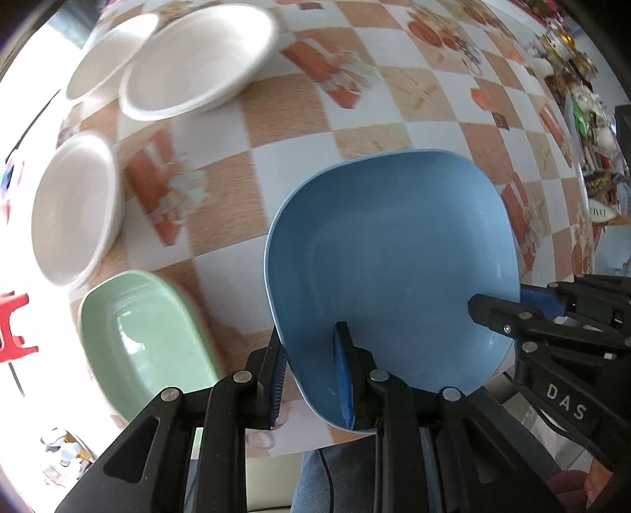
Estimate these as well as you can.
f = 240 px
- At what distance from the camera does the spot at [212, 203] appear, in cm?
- around 16.7 centimetres
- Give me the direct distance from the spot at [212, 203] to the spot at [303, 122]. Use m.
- around 0.093 metres
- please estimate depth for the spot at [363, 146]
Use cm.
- around 16.8 centimetres
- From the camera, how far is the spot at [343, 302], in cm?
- around 13.6 centimetres
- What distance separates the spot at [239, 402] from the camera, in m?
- around 0.066 metres
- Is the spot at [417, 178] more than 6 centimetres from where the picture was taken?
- yes
